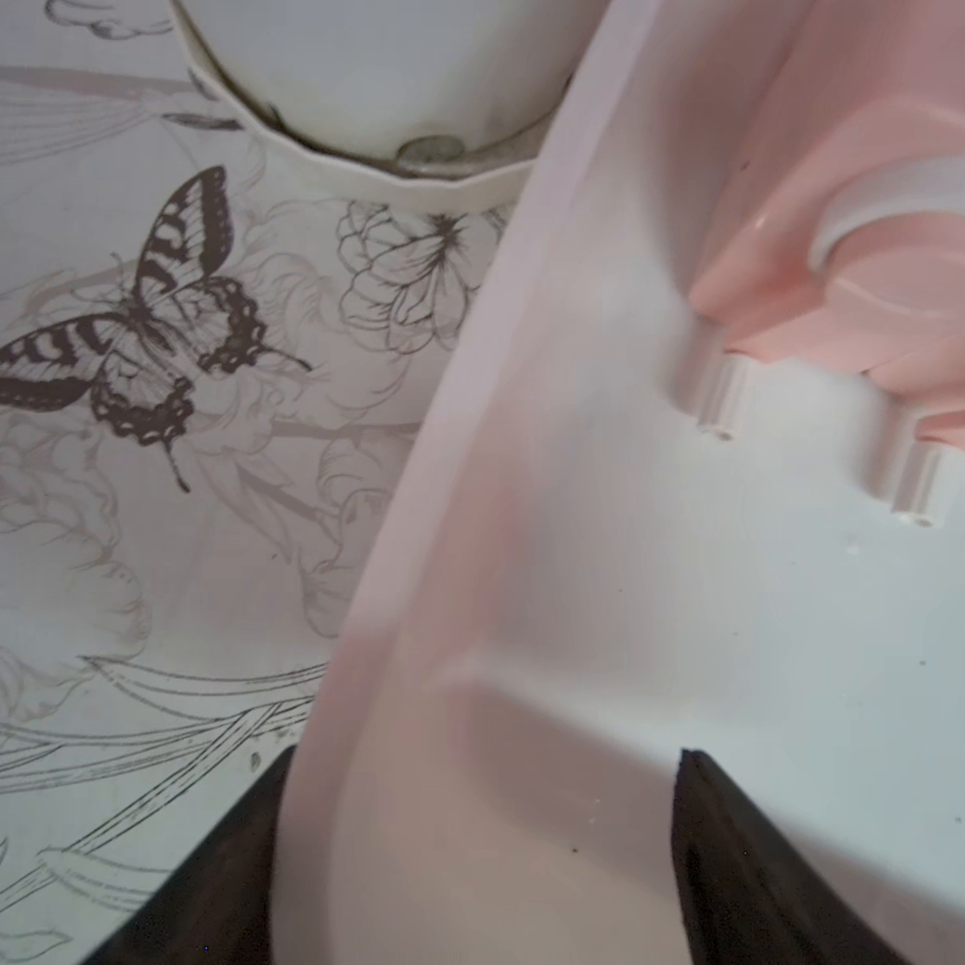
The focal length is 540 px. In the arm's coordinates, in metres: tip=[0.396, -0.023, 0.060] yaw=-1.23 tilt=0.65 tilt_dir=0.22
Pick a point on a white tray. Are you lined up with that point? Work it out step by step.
White tray: at (634, 588)
Where the gripper would land if it went straight down: (484, 717)
Gap right in the image ≈ 0.038 m
Gap up in the image ≈ 0.030 m
Image right, in the arm's axes = (cos(yaw), sin(yaw)) = (cos(-1.23), sin(-1.23)) = (0.334, -0.942)
Image up, in the arm's axes = (-sin(yaw), cos(yaw)) = (0.942, 0.334)
Move = gap right · image right + gap up · image up = 0.038 · (0.334, -0.942) + 0.030 · (0.942, 0.334) = (0.041, -0.026) m
New position = tip + move = (0.396, -0.023) + (0.041, -0.026) = (0.437, -0.049) m
Length of the move = √(0.041² + (-0.026)²) = 0.049 m
Lined up (within 0.02 m)? 0.049 ≥ 0.02, so no
